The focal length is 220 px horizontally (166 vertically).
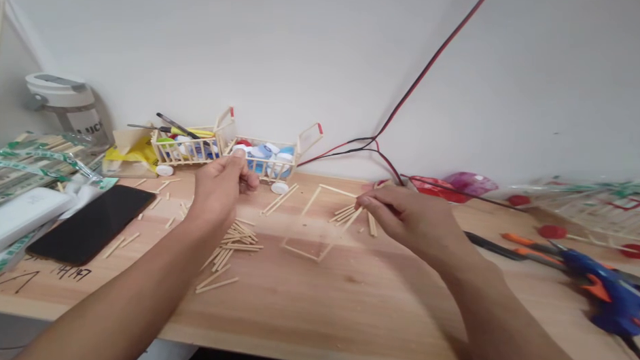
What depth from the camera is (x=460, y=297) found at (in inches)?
10.13

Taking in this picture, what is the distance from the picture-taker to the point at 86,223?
54.7cm

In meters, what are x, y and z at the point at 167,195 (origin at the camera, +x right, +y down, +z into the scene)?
(-0.260, 0.036, 0.318)

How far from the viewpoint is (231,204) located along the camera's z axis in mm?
210

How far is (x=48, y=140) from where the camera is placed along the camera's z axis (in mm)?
244

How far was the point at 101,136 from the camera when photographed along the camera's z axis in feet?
1.060

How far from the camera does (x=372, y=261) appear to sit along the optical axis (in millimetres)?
351

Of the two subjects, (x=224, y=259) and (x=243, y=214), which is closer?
(x=224, y=259)

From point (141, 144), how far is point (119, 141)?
4.0cm

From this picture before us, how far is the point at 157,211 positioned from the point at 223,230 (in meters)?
0.172

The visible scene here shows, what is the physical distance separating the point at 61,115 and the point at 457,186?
2.619ft

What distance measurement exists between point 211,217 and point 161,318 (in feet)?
0.426

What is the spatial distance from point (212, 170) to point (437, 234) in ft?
0.810

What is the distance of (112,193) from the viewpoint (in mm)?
599

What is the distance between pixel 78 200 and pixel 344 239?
1.395 ft

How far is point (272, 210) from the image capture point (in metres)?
0.370

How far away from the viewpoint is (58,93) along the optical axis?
230mm

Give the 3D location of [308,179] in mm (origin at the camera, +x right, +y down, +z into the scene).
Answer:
(-27, -1, 512)

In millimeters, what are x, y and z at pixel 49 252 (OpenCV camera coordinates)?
(-863, 321, 479)
